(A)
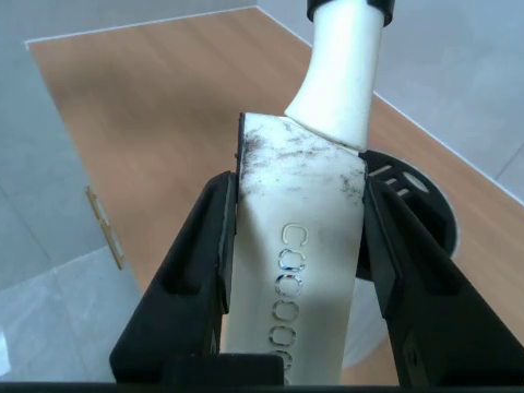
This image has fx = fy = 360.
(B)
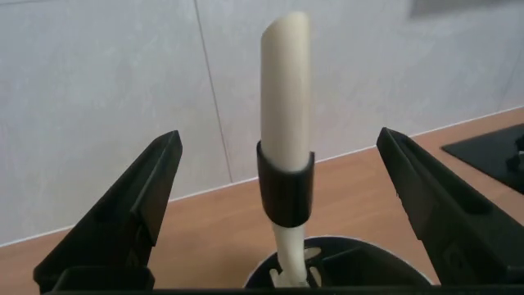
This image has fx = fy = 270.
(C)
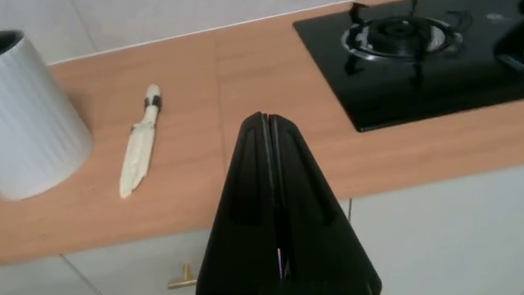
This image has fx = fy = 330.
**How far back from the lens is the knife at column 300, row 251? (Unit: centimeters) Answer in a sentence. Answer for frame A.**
It's 11.9 centimetres away.

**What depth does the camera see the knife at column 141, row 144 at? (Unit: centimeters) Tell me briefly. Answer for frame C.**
46.9 centimetres, roughly.

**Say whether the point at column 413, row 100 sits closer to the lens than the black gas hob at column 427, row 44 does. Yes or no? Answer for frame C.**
Yes

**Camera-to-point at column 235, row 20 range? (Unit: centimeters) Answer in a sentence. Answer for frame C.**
That's 78.1 centimetres.

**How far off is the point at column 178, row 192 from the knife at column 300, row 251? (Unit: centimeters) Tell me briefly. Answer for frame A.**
Looks like 45.0 centimetres.

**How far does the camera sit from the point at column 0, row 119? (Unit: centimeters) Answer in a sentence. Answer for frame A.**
I'd say 84.3 centimetres.

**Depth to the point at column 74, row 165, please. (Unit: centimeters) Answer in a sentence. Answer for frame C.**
I'd say 46.1 centimetres.

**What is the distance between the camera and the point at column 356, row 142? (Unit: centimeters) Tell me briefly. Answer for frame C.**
Around 42.6 centimetres.

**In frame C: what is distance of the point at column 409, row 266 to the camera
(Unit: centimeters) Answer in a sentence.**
I'd say 54.5 centimetres.

